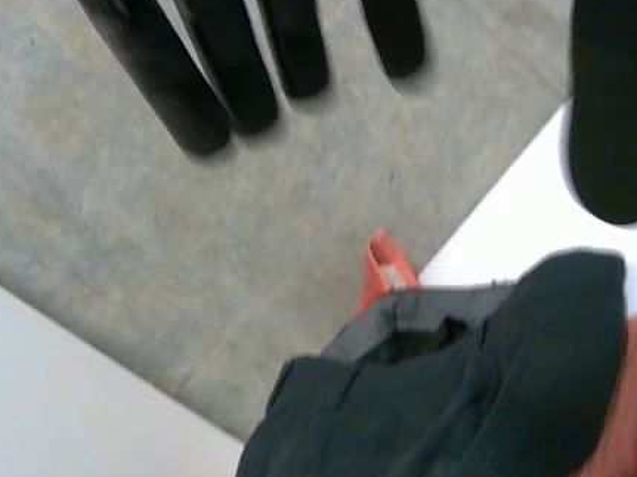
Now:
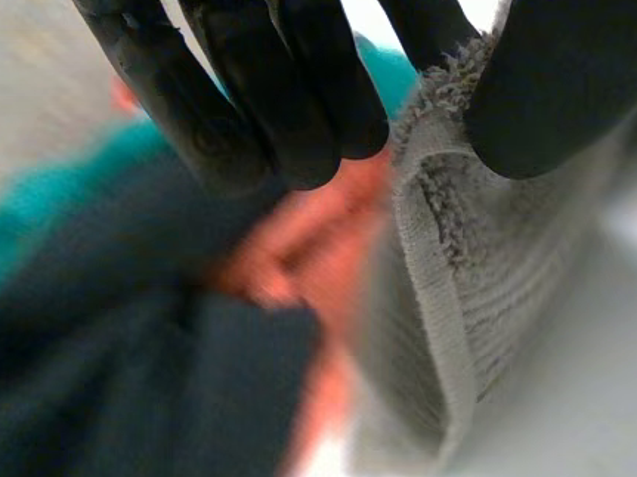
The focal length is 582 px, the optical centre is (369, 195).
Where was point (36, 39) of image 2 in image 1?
[307, 222]
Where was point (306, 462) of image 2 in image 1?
out of view
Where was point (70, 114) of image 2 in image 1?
[329, 280]
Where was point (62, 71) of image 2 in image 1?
[325, 246]
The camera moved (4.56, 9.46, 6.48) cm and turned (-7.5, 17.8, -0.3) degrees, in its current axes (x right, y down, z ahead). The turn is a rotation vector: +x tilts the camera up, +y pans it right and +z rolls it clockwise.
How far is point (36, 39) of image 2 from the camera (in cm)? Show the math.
Same point in image 1: (307, 222)
Lens distortion: small
Corrected for the turn = (307, 222) rotated by (7.5, -17.8, 0.3) degrees = (111, 143)
Disparity in y = 143 − 39 = 104 px
Pixels from centre = 143 − 195 = -52 px
Depth = (focal length × move down − pixels from centre × move ahead) / disparity = (582 × 9.46 − (-52) × 6.48) / 104 = (5505.72 − (-336.96)) / 104 = 5842.68 / 104 = 56.2 cm
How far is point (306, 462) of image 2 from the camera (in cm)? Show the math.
Same point in image 1: out of view, so can't triangulate
Depth by eye ≈ 18.5 cm
